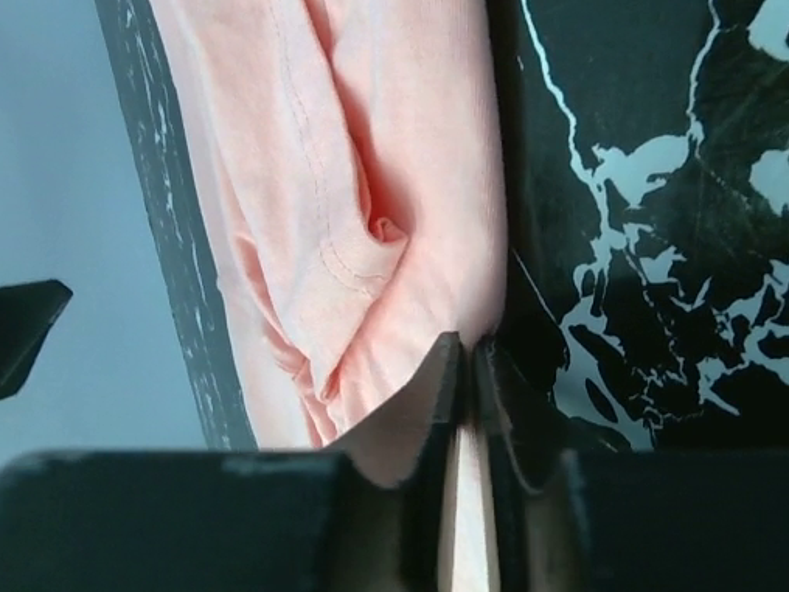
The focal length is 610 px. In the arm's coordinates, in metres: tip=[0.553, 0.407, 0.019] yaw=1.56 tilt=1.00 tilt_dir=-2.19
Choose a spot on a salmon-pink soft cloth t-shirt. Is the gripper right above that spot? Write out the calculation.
Salmon-pink soft cloth t-shirt: at (322, 13)
Where the gripper would land: (468, 346)
Error right in the image ~ -0.054 m
Error up in the image ~ 0.077 m
Image right, in the arm's axes = (cos(yaw), sin(yaw)) = (cos(1.56), sin(1.56)) = (0.011, 1.000)
Image up, in the arm's axes = (-sin(yaw), cos(yaw)) = (-1.000, 0.011)
Move = error right * image right + error up * image up = -0.054 * (0.011, 1.000) + 0.077 * (-1.000, 0.011) = (-0.078, -0.053) m
Goal = tip + move = (0.553, 0.407) + (-0.078, -0.053) = (0.475, 0.354) m
Distance to move = sqrt((-0.078)**2 + (-0.053)**2) = 0.094 m
Lined up (within 0.02 m)? 0.094 >= 0.02, so no
